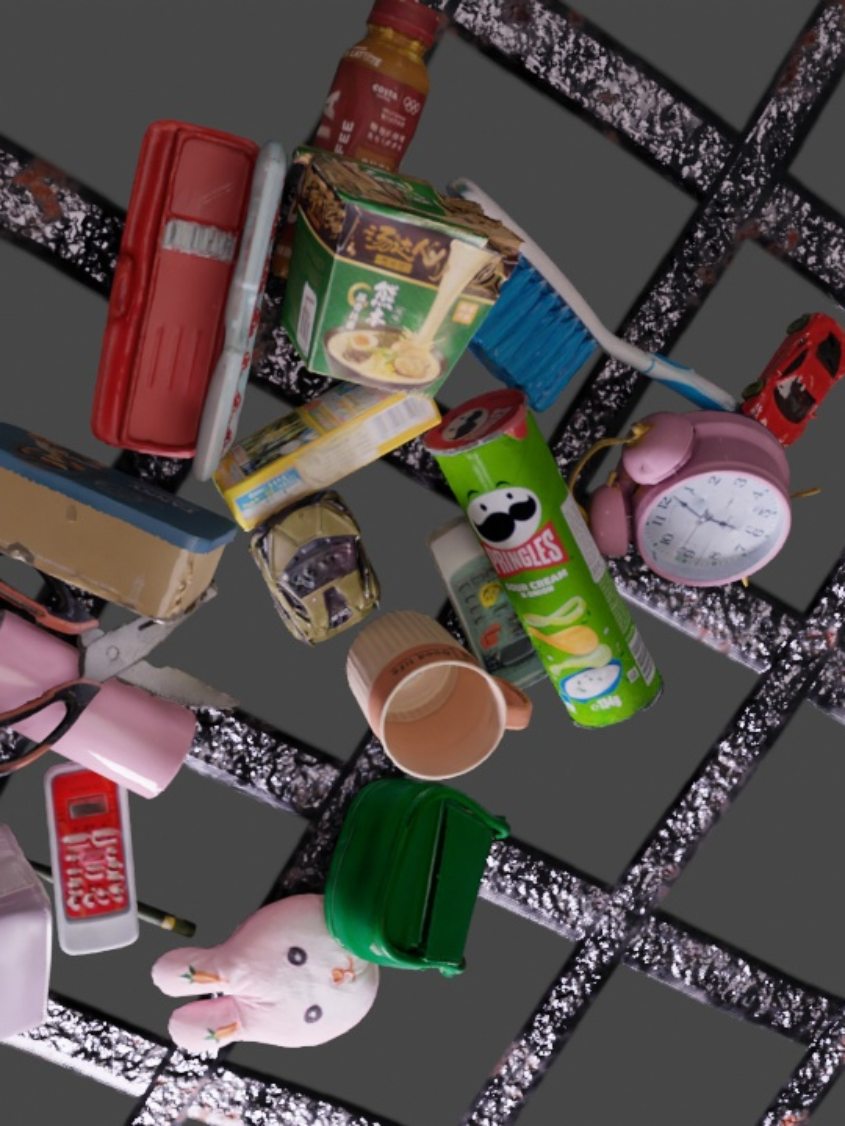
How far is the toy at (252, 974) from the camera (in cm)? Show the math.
Endpoints: (177, 1046), (362, 958)
Real size: about 14.8 cm
Size in pixels = sqrt((362 - 177)^2 + (1046 - 958)^2) = 205 px
Focal length: about 1440 px
Distance = focal length * real size / size in pixels = 1440 * 14.8 / 205 = 104.0 cm
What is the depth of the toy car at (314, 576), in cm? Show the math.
Endpoints: (289, 504), (346, 631)
Real size: about 8.8 cm
Size in pixels = sqrt((346 - 289)^2 + (631 - 504)^2) = 139 px
Distance = focal length * real size / size in pixels = 1440 * 8.8 / 139 = 91.2 cm
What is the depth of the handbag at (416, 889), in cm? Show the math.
Endpoints: (441, 783), (379, 965)
Real size: about 13.6 cm
Size in pixels = sqrt((441 - 379)^2 + (965 - 783)^2) = 192 px
Distance = focal length * real size / size in pixels = 1440 * 13.6 / 192 = 102.0 cm
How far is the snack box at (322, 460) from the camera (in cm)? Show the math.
Endpoints: (229, 508), (429, 395)
Real size: about 14.4 cm
Size in pixels = sqrt((429 - 229)^2 + (508 - 395)^2) = 230 px
Distance = focal length * real size / size in pixels = 1440 * 14.4 / 230 = 90.2 cm
